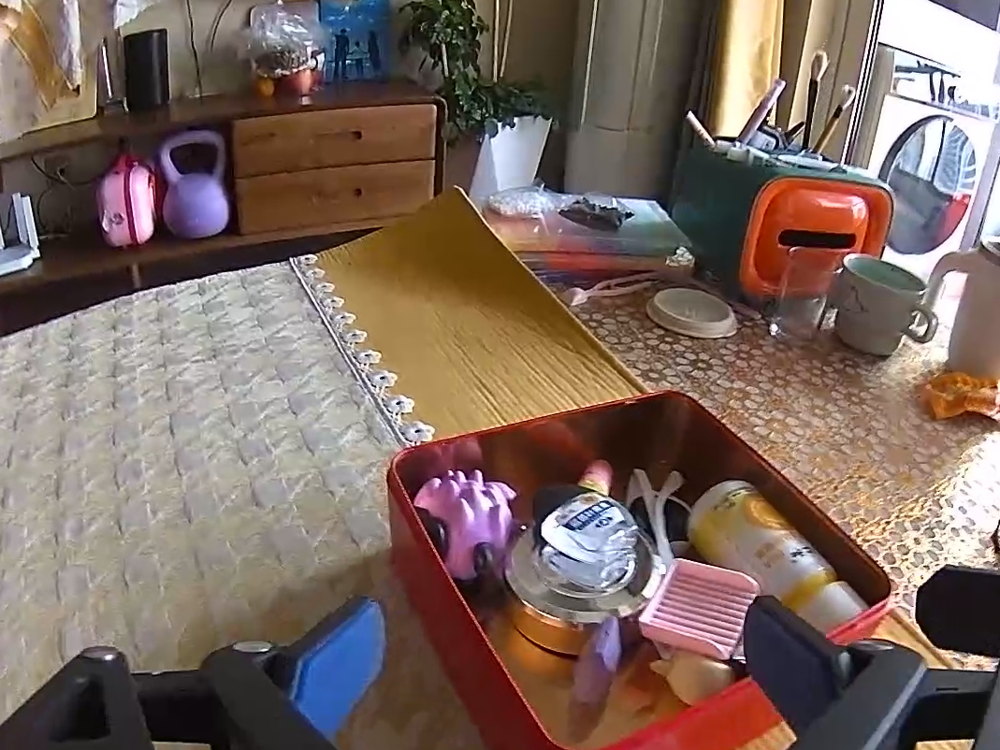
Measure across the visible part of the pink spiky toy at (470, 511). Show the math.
Actual size ≈ 4.9 cm
Opposite edges: (450, 471), (495, 560)
Size in the image = √((495 − 450)² + (560 − 471)²) = 100 px
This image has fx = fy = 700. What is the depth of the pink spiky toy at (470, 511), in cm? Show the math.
Distance = focal length × actual size ÷ size in the image = 700 × 4.9 ÷ 100 = 34.3 cm
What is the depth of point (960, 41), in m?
1.606
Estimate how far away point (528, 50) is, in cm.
169.8
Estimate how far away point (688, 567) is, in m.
0.323
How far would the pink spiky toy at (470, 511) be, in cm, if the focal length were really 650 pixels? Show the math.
Distance = focal length × actual size ÷ size in the image = 650 × 4.9 ÷ 100 = 31.9 cm
